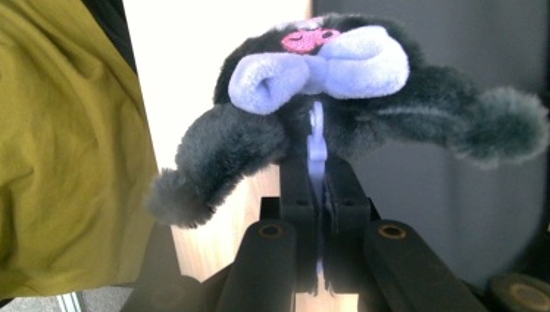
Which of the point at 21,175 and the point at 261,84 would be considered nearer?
the point at 261,84

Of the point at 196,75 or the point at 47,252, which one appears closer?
the point at 196,75

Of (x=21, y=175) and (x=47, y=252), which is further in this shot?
(x=47, y=252)

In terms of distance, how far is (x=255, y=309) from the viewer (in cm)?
5.0

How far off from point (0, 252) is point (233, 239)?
0.775 ft

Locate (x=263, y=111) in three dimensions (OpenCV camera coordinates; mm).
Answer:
(-3, -12, 83)

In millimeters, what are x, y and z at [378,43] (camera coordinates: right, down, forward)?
(25, -27, 77)

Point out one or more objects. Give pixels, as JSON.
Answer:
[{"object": "doll", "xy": [340, 94]}]

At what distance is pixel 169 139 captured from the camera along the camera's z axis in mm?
260

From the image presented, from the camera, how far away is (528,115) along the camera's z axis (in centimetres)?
7.0

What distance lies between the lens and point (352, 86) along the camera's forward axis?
7.9 cm

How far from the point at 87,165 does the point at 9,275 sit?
6.07 inches

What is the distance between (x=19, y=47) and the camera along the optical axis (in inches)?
11.69

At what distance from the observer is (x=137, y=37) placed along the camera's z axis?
0.813 ft

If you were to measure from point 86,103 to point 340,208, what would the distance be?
0.991 ft

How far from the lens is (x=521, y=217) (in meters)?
0.221

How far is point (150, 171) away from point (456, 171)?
0.278 m

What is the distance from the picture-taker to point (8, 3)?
303 mm
